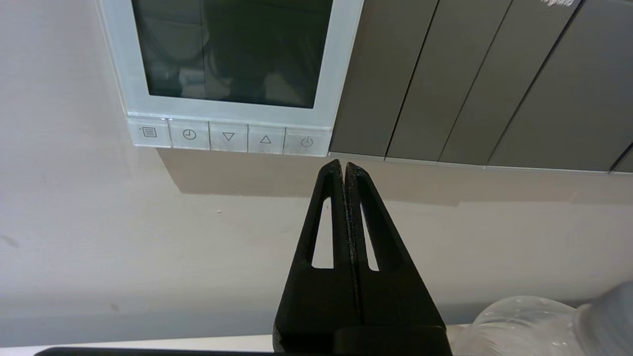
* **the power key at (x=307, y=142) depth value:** 14.7 cm
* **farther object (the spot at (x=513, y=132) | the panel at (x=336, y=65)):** the spot at (x=513, y=132)
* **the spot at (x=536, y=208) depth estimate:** 22.5 cm
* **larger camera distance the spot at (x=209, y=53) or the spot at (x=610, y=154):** the spot at (x=610, y=154)
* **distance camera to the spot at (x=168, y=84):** 12.3 cm
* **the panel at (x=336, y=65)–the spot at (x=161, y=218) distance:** 13.8 cm
